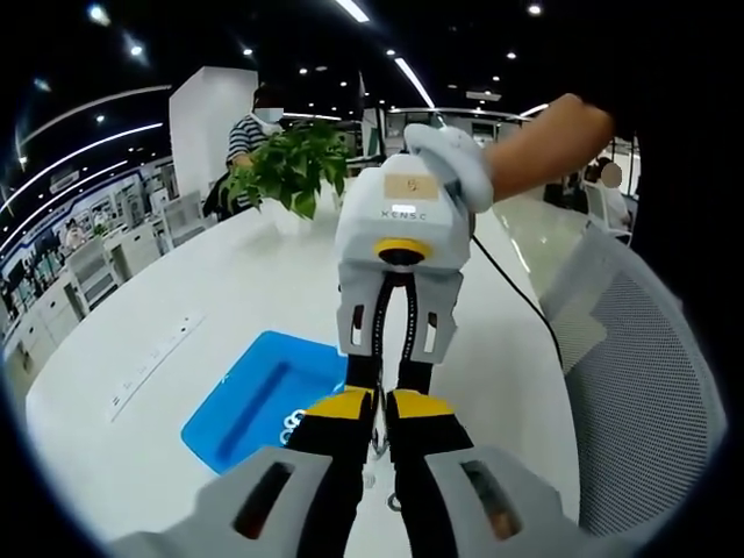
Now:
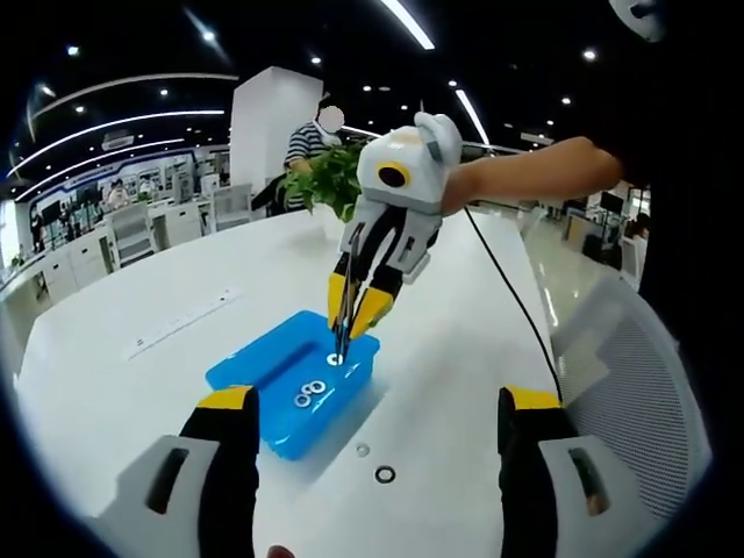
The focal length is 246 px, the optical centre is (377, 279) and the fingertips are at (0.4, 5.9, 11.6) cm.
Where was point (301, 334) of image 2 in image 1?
[271, 357]
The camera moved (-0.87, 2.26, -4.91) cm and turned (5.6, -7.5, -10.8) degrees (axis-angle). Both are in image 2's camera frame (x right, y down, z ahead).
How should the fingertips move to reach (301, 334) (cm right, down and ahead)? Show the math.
Same point in image 1: (271, 357)
Lens distortion: too large to triangulate
Depth by eye ~ 31.8 cm
Right of the camera ~ -10.3 cm
Down from the camera ~ 7.4 cm
From the fingertips = (right, down, depth) - fingertips = (-10.3, 7.4, 31.8) - (0.4, 5.9, 11.6) = (-10.7, 1.5, 20.2) cm
Between the fingers? no
